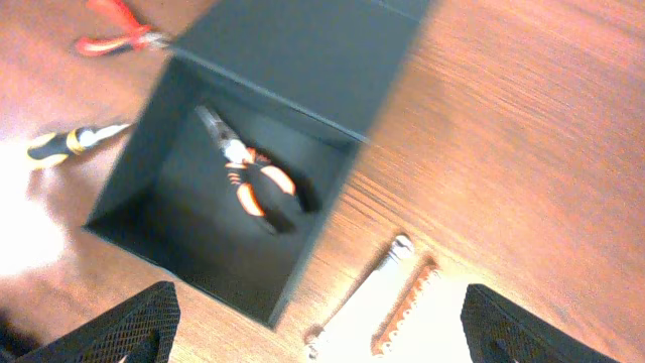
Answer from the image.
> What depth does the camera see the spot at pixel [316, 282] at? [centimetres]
36.1
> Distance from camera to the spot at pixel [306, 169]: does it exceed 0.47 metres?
no
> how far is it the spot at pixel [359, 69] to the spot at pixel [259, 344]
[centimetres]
31.2
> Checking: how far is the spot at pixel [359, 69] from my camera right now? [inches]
12.7
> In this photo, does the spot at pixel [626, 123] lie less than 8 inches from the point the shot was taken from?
no
